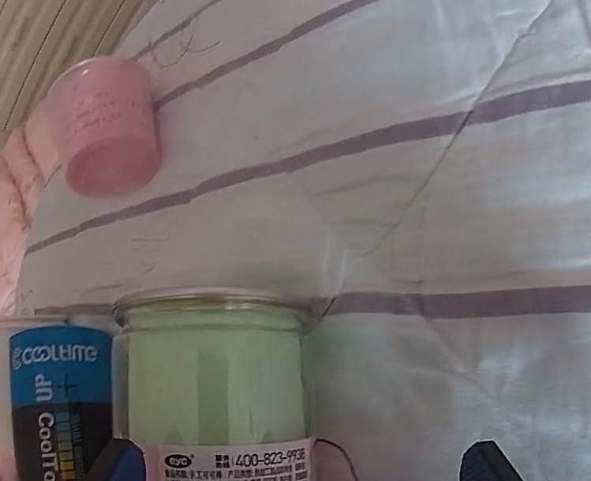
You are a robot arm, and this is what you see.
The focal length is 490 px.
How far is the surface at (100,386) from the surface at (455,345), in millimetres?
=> 188 mm.
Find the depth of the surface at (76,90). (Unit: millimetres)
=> 251 mm.
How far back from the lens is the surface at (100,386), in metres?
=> 0.236 m.
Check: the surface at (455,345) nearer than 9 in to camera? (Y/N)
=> Y.
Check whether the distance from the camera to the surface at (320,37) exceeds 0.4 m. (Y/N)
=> N.
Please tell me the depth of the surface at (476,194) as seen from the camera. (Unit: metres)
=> 0.137 m.
